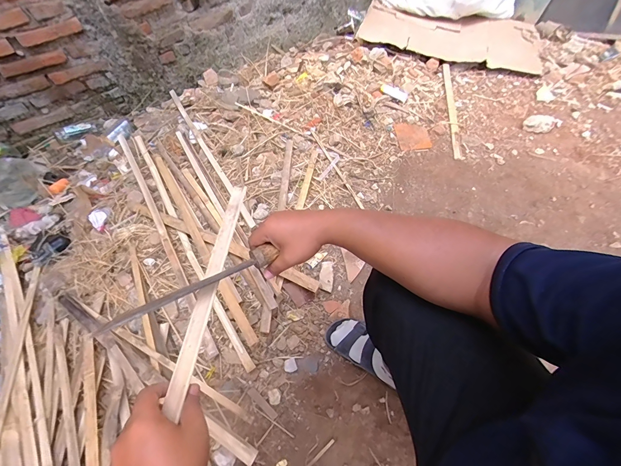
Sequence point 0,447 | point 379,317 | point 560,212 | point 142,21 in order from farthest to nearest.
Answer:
point 142,21 → point 560,212 → point 0,447 → point 379,317

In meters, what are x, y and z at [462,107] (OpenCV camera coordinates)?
(0.661, -0.546, 1.324)

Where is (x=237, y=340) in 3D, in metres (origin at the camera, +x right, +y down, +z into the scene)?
(-0.194, 0.284, 0.807)

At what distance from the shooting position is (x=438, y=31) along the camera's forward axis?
5.260 feet

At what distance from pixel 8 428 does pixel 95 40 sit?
4.025 ft

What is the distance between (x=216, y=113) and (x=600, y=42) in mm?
2126

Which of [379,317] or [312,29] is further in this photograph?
[312,29]

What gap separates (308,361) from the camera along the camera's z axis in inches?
31.63

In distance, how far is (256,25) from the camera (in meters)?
1.435

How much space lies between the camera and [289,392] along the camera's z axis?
765 mm

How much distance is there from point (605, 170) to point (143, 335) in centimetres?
164.8

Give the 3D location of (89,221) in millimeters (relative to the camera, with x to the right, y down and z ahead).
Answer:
(-723, -36, 995)

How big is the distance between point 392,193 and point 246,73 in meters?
0.938

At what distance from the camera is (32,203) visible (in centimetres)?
109.4

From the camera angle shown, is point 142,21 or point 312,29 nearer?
point 142,21

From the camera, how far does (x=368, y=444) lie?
2.302 feet

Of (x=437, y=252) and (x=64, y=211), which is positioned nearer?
(x=437, y=252)

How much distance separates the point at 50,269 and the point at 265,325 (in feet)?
2.301

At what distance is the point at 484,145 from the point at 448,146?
15.2 cm

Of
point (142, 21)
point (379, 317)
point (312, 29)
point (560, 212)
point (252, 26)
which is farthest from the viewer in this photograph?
point (312, 29)

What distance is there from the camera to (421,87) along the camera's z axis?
1373 mm

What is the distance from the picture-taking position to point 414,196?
1.061 meters

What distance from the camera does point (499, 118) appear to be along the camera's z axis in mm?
1304
